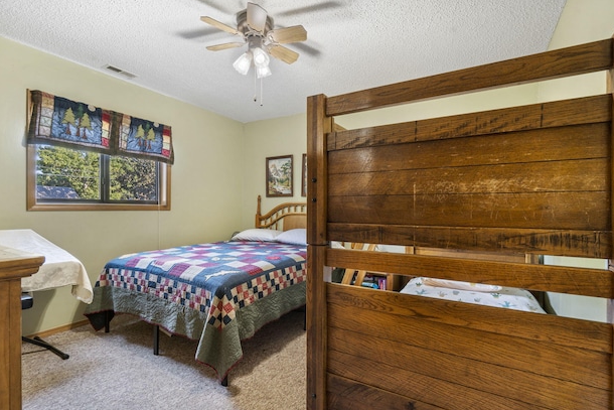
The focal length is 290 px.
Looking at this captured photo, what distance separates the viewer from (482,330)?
3.03ft

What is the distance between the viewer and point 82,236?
2.82 meters

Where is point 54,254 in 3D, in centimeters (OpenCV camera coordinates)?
(-176, 34, 197)

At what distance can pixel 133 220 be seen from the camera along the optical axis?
3233mm

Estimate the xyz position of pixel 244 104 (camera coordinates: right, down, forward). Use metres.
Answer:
(-0.86, -1.37, 3.92)

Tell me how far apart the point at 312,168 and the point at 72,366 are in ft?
7.67

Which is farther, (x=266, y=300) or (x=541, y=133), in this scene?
(x=266, y=300)

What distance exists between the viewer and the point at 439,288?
2460 mm

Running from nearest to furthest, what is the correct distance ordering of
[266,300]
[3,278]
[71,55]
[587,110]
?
[3,278]
[587,110]
[266,300]
[71,55]

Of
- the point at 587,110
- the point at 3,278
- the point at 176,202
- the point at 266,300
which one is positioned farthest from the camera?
the point at 176,202

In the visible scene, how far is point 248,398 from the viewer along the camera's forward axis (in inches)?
69.1

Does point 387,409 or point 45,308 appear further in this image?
point 45,308

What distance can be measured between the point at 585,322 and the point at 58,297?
3.63 meters

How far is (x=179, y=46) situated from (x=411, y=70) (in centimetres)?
221

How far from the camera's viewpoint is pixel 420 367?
102 cm

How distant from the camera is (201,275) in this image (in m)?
2.04

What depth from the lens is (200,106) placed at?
13.0ft

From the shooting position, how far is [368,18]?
2.13 m

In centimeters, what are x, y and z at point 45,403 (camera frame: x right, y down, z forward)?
(-155, 117, 167)

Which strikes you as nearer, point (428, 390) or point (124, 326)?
point (428, 390)

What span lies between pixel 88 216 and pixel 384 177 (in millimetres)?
3075

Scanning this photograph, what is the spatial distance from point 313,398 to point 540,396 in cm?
79

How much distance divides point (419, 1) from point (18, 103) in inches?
130
